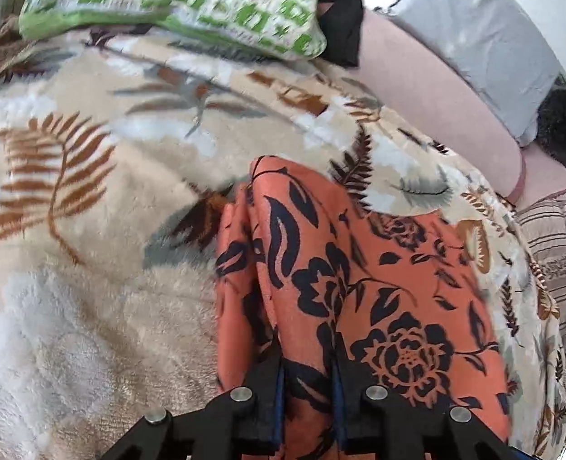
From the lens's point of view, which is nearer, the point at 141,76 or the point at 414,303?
the point at 414,303

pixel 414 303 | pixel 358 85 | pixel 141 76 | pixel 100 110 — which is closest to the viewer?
pixel 414 303

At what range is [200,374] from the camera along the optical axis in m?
0.126

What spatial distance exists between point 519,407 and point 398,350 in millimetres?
357

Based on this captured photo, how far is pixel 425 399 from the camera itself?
0.114 metres

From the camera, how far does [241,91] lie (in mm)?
303

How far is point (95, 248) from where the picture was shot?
0.439 feet

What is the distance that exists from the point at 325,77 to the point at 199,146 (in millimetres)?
347

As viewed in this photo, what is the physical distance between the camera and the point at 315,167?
29.3 cm

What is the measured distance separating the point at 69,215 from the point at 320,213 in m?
0.155

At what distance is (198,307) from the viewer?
0.148 metres

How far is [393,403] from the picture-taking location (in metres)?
0.061

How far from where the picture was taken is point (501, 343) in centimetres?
28.6

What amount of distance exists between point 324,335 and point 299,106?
30.9 cm

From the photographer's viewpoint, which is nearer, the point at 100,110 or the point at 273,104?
the point at 100,110

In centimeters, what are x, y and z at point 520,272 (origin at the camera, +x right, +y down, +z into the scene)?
(56.2, 7.8, 47.5)

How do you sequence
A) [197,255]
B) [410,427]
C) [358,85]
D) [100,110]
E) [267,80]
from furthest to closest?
[358,85], [267,80], [100,110], [197,255], [410,427]

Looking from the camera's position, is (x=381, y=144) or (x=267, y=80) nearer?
(x=267, y=80)

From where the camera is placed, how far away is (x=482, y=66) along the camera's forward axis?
505 millimetres

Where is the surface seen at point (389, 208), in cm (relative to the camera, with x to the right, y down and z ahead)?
(12.8, -2.9, 31.7)

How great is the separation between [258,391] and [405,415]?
0.142ft

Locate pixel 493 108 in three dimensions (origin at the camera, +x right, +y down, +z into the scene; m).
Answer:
(0.587, -0.381, 0.573)
